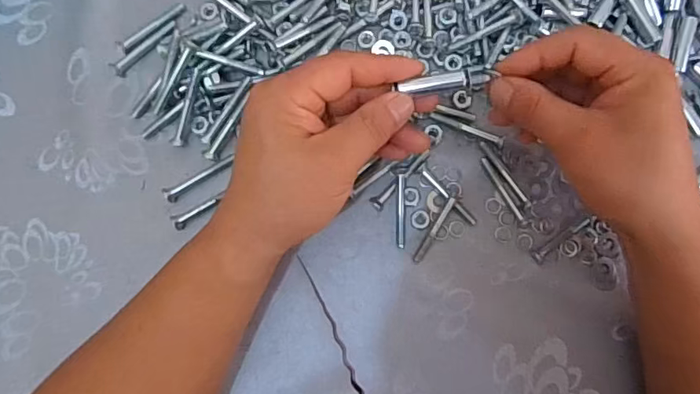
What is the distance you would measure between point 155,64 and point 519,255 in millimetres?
293

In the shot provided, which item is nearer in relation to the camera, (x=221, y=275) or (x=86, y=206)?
(x=221, y=275)

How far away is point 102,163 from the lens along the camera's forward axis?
38.1cm

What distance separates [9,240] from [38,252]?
0.069 feet

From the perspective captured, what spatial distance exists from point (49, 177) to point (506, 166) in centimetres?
31.8

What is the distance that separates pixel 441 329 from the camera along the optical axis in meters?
0.346

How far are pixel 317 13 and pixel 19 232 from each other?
255 millimetres

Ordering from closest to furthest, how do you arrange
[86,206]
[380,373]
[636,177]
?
[636,177] → [380,373] → [86,206]

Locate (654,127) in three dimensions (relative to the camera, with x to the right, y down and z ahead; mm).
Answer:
(152, -35, 244)

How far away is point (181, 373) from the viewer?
287 mm

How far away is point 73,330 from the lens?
36.3cm

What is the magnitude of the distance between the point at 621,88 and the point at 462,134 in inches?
4.97

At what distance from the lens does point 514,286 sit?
34.6 centimetres

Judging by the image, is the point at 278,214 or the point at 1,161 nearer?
the point at 278,214

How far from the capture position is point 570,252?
34.4 cm

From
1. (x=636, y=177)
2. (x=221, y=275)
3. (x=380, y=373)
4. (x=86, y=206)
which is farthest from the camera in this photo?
(x=86, y=206)

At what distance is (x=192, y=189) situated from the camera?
372mm

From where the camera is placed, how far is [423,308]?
1.145ft

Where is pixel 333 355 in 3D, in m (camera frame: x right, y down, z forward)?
(-0.010, 0.107, 0.347)

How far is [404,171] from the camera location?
0.358 metres

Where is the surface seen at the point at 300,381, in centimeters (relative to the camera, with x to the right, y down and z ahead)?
(-3.2, 12.3, 34.7)

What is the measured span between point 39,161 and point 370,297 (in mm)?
249

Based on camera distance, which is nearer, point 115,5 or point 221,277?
point 221,277
